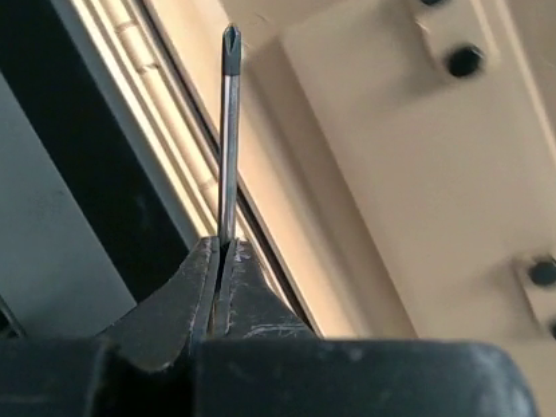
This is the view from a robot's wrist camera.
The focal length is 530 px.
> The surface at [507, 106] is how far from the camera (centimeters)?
19.8 cm
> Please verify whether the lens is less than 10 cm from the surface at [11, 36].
no
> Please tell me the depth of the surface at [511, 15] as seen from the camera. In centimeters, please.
19.1 cm
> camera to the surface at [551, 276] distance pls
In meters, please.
0.217 m
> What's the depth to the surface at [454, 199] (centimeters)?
22.1 cm
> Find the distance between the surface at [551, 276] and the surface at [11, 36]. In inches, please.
9.6 in
